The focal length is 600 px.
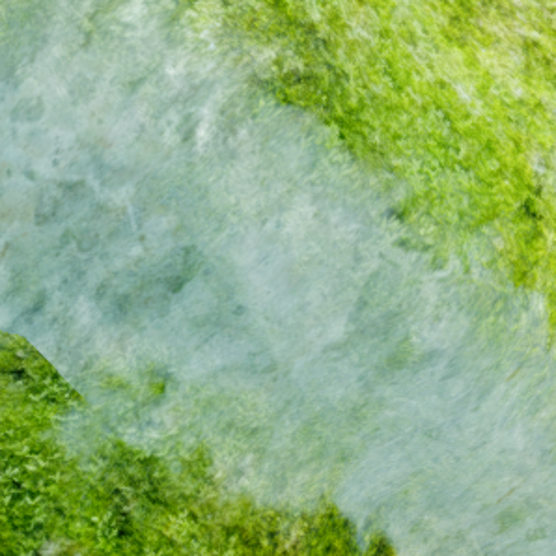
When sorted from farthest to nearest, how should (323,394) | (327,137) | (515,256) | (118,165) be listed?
(515,256)
(323,394)
(327,137)
(118,165)

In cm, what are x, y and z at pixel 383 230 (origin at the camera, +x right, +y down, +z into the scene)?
(19, -9, 123)

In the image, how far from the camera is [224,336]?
4.03 feet

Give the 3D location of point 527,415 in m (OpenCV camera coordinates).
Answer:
(0.55, 0.32, 1.50)

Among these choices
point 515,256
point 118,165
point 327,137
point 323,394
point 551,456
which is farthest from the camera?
point 551,456

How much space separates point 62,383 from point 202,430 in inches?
12.5

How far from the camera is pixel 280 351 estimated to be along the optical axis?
1.25 meters

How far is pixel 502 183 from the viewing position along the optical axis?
55.7 inches

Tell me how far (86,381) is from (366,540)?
820mm

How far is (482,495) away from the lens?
1.58 metres

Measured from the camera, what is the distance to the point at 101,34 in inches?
42.1

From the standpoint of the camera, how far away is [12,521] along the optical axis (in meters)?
1.06

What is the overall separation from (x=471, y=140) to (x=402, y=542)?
99cm

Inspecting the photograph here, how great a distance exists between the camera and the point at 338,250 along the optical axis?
3.93 ft

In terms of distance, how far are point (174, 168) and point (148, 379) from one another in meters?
0.45

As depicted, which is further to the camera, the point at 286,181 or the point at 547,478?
the point at 547,478

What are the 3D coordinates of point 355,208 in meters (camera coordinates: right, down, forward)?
(0.14, -0.13, 1.20)

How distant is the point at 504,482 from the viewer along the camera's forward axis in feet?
5.13

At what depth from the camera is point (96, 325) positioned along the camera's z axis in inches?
48.1

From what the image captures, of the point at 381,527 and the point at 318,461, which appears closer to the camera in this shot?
the point at 318,461

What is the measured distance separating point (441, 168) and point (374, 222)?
21 centimetres

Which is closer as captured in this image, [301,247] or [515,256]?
[301,247]

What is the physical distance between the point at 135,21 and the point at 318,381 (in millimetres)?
801
